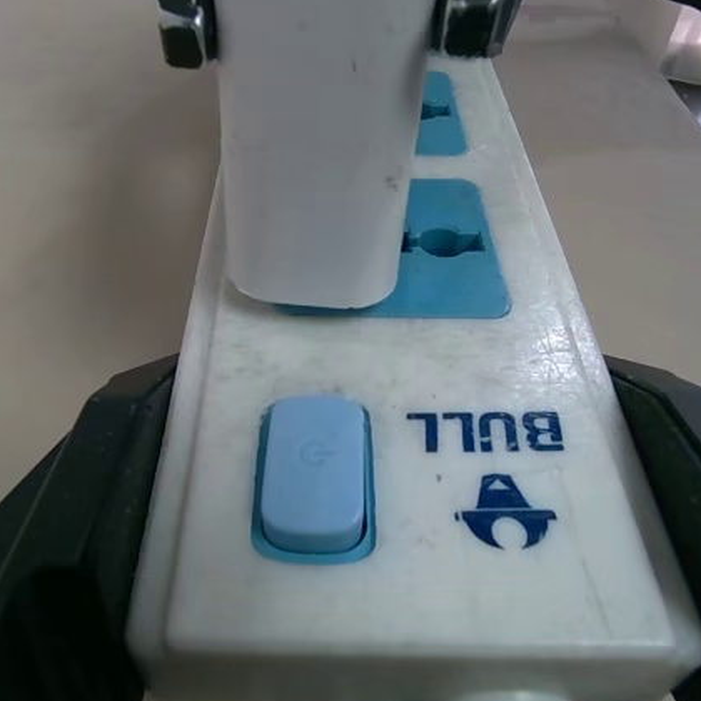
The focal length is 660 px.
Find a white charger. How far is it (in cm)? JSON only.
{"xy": [324, 109], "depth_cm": 7.3}
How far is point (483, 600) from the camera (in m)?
0.07
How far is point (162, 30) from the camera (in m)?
0.07
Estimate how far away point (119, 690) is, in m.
0.07
